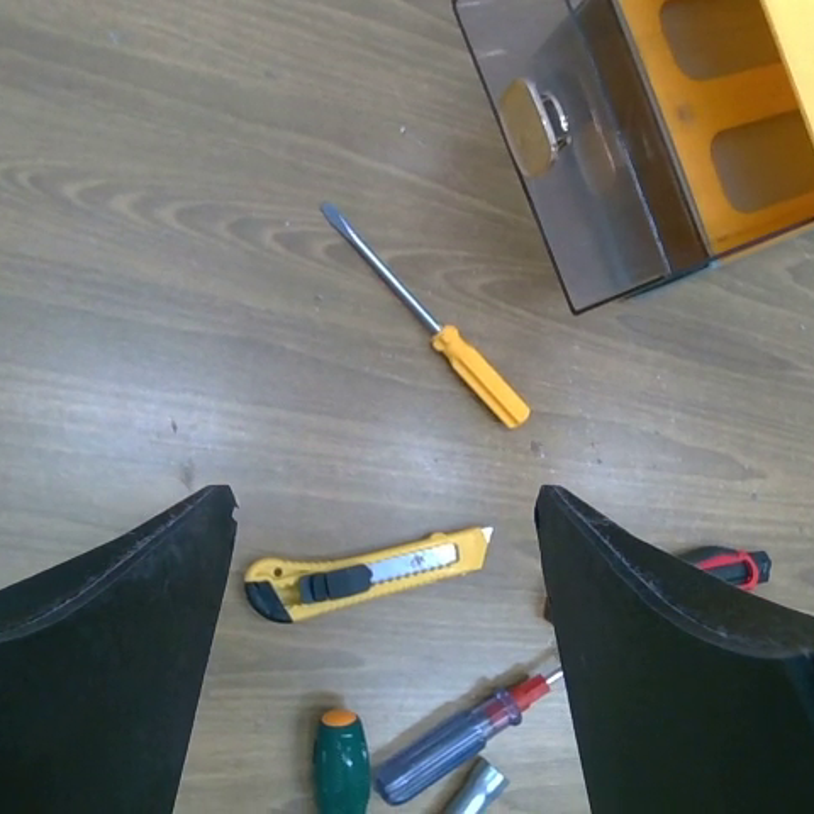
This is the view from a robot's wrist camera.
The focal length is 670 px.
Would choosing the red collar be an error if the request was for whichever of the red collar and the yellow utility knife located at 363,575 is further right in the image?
no

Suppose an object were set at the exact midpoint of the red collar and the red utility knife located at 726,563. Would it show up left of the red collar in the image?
no

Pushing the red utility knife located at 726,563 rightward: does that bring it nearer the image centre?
no

